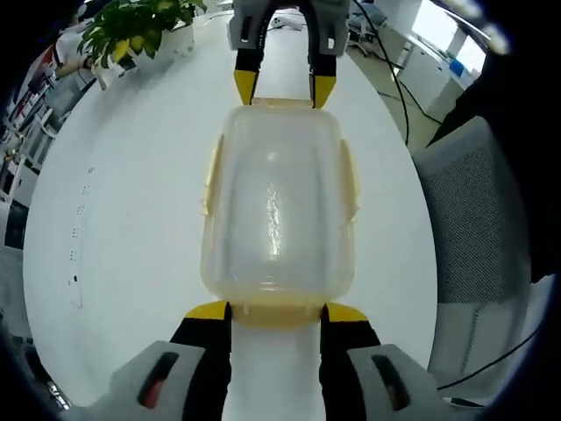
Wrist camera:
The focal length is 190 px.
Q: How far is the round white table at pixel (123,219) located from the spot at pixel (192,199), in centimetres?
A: 11.7
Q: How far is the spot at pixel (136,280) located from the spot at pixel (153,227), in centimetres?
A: 7.2
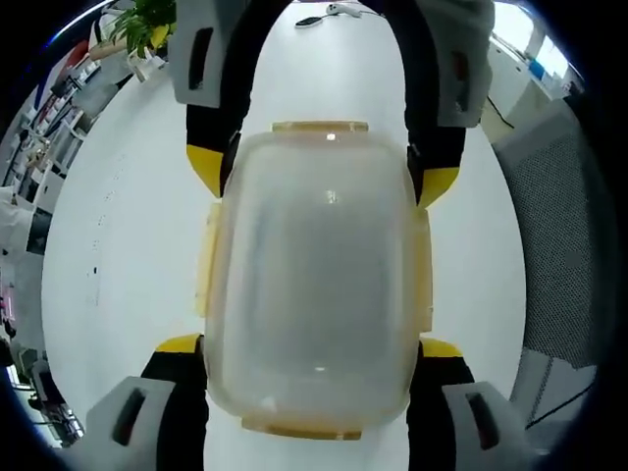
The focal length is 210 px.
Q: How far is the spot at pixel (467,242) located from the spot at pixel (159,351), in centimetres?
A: 24.5
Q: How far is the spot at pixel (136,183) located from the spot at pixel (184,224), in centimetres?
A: 14.1
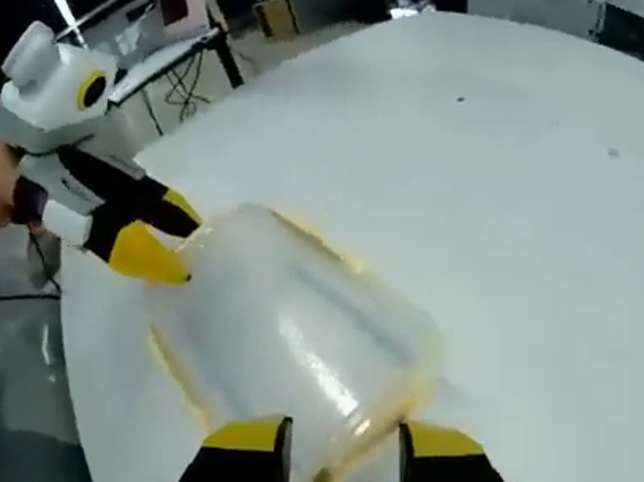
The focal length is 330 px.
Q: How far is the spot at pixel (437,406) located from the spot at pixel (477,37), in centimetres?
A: 76.2
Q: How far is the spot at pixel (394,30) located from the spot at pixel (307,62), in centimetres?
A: 26.7
